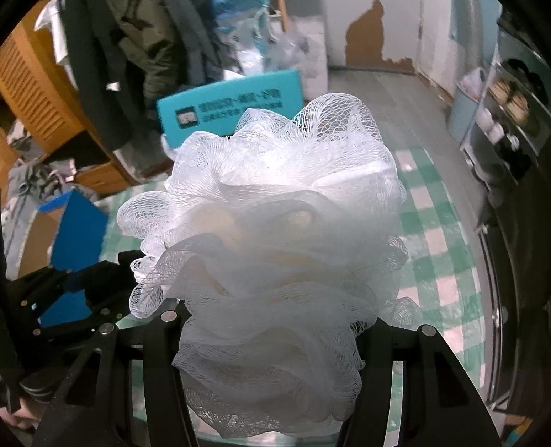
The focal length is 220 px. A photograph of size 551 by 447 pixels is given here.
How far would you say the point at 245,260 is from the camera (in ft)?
0.293

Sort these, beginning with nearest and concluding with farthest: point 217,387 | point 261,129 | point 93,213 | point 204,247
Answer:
1. point 217,387
2. point 204,247
3. point 261,129
4. point 93,213

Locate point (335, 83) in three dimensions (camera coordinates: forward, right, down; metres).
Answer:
(1.113, 0.379, -0.856)

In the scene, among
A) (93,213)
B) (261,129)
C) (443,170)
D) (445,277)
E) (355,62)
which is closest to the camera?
(261,129)

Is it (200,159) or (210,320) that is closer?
(210,320)

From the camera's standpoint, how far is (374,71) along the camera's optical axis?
1167 millimetres

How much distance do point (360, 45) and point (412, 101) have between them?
20.58 inches

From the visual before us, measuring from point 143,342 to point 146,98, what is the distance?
1.781ft

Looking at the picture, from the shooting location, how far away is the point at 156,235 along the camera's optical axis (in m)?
0.105

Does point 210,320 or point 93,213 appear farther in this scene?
point 93,213

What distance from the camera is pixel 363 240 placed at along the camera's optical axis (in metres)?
0.095

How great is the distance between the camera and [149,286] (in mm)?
94

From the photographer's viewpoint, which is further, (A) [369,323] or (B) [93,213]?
(B) [93,213]

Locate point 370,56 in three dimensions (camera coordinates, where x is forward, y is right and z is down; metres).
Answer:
(1.077, 0.671, -1.147)

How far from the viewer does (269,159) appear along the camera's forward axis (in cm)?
10.8

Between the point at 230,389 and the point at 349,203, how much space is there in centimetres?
9.2

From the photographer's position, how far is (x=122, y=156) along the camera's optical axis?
2.156ft

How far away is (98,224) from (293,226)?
41.8cm

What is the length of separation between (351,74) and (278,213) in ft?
5.078

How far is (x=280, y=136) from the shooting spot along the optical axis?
0.381 ft

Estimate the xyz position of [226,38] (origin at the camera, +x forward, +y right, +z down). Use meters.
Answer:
(0.352, -0.106, -0.415)

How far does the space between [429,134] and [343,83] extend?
60.9 cm

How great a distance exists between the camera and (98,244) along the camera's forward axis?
320mm
